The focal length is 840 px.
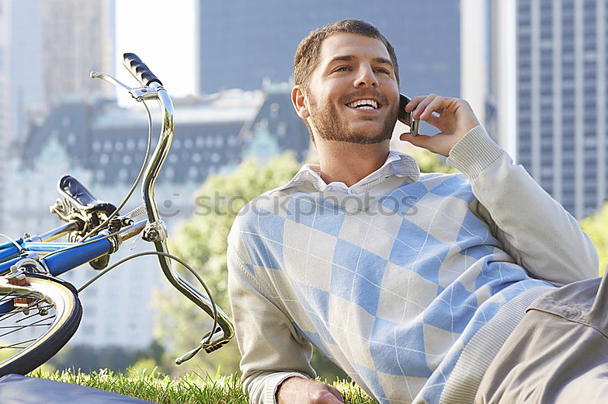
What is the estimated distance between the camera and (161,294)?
85.8 feet

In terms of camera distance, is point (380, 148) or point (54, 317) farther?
point (380, 148)

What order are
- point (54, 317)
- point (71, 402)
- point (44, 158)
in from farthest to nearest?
point (44, 158)
point (54, 317)
point (71, 402)

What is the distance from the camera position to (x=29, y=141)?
73.2 m

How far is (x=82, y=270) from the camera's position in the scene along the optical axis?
76238 millimetres

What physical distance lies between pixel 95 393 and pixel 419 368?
88cm

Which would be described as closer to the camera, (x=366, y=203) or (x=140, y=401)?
(x=140, y=401)

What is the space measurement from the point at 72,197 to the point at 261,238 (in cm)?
65

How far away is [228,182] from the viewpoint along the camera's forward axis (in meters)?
20.2

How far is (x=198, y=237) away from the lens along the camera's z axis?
19.1m

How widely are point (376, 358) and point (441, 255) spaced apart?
14.0 inches

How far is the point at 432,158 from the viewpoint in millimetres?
16234

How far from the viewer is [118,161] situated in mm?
75566

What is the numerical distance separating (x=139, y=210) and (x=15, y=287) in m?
0.44

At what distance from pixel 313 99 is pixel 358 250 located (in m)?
0.64

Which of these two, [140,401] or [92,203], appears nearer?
[140,401]

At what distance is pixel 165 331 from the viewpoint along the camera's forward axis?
25.6 metres

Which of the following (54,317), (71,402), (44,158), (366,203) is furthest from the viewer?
(44,158)

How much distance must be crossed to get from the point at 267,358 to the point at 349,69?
3.29ft

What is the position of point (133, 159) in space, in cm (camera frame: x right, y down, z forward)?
(-1567, -388, 7641)

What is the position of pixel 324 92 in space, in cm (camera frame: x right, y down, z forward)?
(7, -37, 282)

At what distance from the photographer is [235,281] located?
2.72m

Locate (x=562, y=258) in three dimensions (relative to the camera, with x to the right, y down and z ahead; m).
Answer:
(0.75, 0.16, 2.44)
